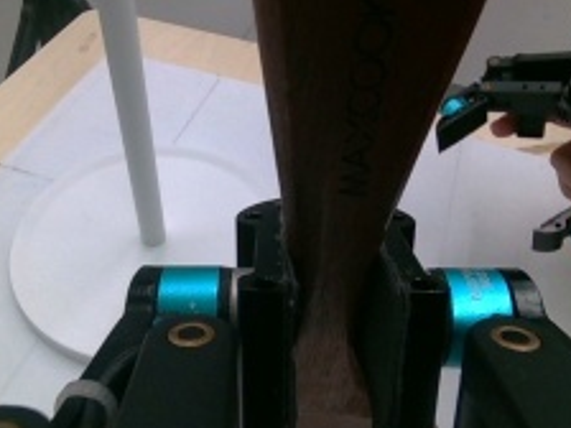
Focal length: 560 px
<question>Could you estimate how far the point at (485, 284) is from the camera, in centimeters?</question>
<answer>8.3</answer>
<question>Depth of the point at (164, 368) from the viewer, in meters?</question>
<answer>0.062</answer>
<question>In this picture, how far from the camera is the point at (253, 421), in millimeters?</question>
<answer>83</answer>
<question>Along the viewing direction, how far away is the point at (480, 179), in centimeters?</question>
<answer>50.7</answer>
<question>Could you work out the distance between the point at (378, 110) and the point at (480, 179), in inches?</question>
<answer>18.7</answer>
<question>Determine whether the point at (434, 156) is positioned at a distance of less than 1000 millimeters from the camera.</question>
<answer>yes</answer>
